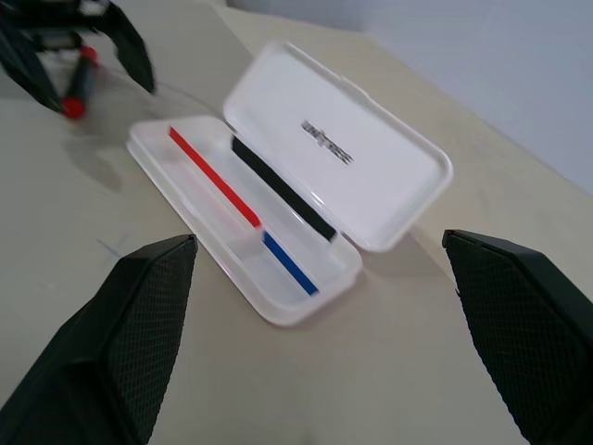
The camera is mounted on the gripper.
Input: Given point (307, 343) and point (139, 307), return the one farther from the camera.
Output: Point (307, 343)
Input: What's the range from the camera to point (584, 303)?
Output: 6.2 centimeters
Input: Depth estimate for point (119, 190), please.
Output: 27.0 centimeters
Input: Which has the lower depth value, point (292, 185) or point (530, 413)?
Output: Point (530, 413)
